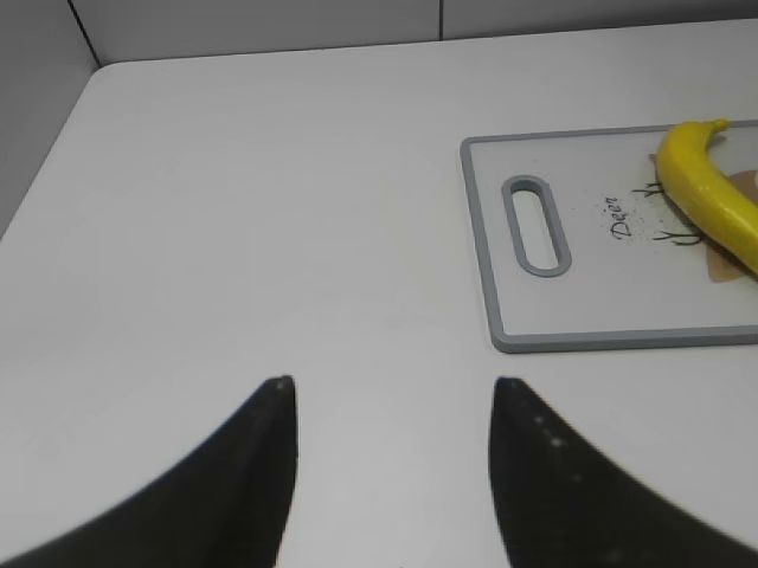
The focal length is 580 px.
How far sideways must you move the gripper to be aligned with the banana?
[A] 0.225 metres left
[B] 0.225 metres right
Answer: B
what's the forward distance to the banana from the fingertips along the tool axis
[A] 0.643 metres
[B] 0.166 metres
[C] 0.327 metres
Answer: C
